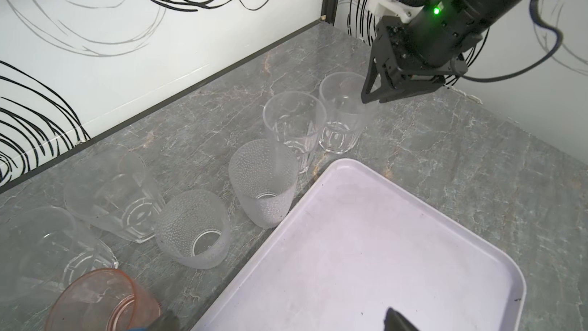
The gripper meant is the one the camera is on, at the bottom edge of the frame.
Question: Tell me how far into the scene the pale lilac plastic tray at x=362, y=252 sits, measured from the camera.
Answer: roughly 0.314m

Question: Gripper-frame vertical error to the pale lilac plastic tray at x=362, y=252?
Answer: down by 0.128m

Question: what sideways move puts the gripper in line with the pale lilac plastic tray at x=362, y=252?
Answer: right by 0.107m

